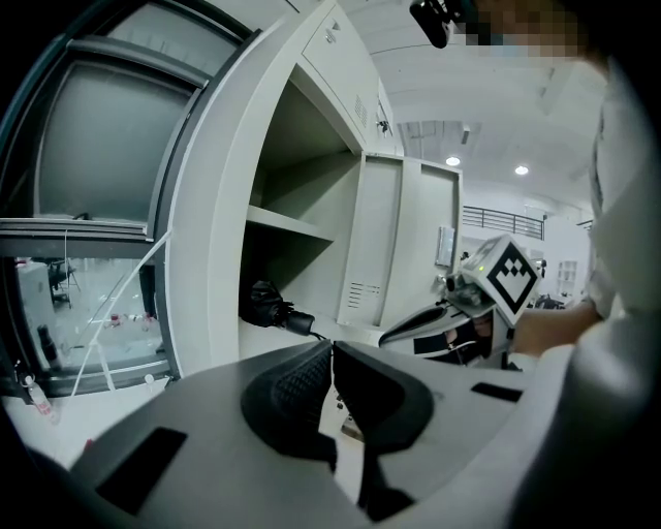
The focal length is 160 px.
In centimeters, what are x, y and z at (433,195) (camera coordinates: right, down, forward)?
(24.4, -16.3, 31.9)

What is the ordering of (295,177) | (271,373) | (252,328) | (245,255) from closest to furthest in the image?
(271,373)
(252,328)
(295,177)
(245,255)

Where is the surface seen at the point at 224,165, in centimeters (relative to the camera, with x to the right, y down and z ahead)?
(-9.1, -8.3, 10.5)

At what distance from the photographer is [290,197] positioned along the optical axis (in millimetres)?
476

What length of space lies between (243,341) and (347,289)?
9.53 inches

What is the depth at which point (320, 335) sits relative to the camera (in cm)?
29.3

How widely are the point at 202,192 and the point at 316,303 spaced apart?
0.357 m

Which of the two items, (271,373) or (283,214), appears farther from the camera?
(283,214)

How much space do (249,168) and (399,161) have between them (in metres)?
0.347

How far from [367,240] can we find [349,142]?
0.755ft

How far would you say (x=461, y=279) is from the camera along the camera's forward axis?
0.158 meters

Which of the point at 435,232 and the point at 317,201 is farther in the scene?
the point at 317,201

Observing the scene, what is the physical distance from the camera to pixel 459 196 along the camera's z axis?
0.300m

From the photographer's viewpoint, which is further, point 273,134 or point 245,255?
point 245,255

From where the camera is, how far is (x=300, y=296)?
1.460 ft

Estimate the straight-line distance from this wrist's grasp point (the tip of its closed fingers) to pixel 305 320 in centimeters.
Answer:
18.5

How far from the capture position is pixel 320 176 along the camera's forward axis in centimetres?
41.4

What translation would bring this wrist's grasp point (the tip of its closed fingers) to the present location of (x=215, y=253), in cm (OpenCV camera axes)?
(-10.6, -6.2, 0.4)

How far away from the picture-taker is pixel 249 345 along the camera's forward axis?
0.215 metres

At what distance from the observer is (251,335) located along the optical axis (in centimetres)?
24.5

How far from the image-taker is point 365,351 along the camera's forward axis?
0.087m

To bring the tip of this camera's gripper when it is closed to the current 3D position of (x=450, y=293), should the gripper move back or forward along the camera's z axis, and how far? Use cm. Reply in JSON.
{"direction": "forward", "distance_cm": 6.3}

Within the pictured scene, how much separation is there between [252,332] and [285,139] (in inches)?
17.62

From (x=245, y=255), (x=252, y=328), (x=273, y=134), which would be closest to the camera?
(x=252, y=328)

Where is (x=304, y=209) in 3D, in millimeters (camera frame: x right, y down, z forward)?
(-81, -161, 444)

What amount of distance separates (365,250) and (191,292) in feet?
1.052

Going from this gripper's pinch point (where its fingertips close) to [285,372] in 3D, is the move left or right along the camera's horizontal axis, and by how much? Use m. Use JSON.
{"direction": "left", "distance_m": 0.030}
